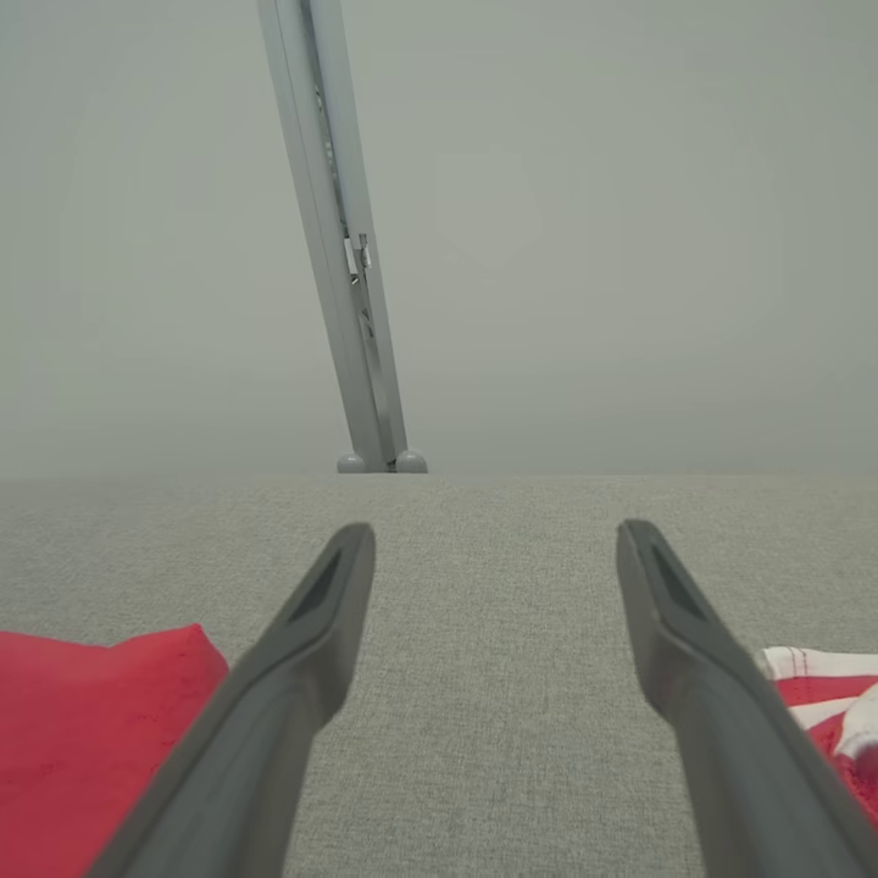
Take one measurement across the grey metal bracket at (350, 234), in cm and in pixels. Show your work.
Real size: about 7.6 cm
Opposite edges: (306, 242), (375, 230)
Size in the image = sqrt((375 - 306)^2 + (242 - 230)^2) = 70 px
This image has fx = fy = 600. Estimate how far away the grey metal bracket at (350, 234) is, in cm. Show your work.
Depth = focal length * real size / size in the image = 600 * 7.6 / 70 = 65.1 cm
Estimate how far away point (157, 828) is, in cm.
5.6
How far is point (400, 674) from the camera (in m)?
0.271
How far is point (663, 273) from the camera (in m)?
0.614
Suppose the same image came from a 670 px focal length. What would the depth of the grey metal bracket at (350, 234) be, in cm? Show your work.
Depth = focal length * real size / size in the image = 670 * 7.6 / 70 = 72.7 cm
